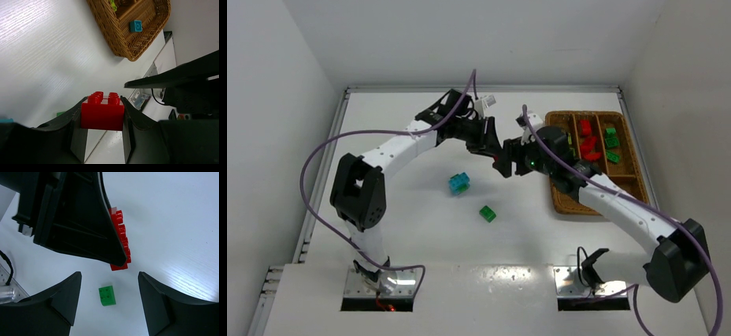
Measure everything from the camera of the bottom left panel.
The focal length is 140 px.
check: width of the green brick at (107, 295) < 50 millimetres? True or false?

true

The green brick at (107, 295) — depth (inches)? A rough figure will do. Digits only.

13

